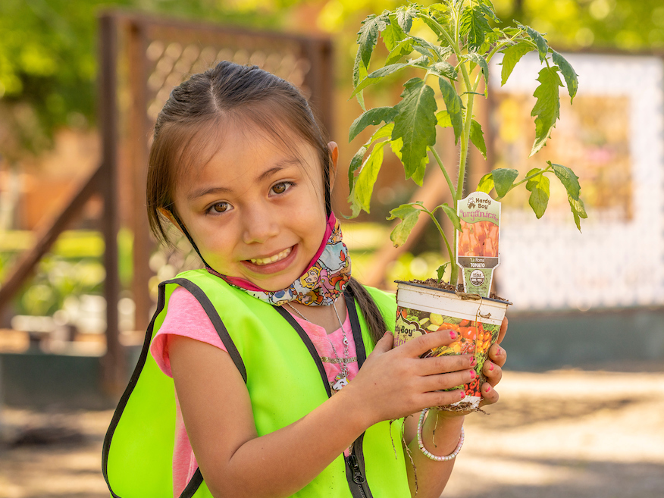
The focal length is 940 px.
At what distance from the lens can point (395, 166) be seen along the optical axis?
28.3 m

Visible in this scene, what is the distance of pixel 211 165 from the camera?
1370 millimetres

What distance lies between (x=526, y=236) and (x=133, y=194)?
9.94ft

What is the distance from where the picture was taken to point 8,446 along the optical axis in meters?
5.05

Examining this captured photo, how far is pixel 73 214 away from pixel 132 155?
541 mm

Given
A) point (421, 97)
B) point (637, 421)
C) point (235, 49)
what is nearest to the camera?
point (421, 97)

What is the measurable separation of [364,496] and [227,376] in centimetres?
28

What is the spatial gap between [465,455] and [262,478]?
140 inches

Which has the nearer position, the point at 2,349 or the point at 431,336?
the point at 431,336

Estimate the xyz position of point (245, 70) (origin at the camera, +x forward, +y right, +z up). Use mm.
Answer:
(1454, -132, 274)

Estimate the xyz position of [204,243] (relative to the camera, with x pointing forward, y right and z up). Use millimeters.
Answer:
(1385, -187, 8)

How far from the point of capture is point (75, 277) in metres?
7.73

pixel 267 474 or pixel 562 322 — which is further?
pixel 562 322

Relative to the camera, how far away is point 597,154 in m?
7.32

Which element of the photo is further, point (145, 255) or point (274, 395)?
point (145, 255)

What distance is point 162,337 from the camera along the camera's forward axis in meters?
1.34

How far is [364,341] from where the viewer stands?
1.48 meters

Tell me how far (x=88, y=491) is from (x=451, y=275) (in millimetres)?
3243

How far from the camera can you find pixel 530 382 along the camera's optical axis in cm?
652

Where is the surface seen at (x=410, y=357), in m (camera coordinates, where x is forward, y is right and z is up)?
(1.25, 0.10, -0.14)

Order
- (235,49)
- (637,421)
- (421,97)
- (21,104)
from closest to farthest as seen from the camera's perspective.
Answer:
(421,97), (637,421), (235,49), (21,104)

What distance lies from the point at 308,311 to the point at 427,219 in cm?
536

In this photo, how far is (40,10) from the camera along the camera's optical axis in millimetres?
9075
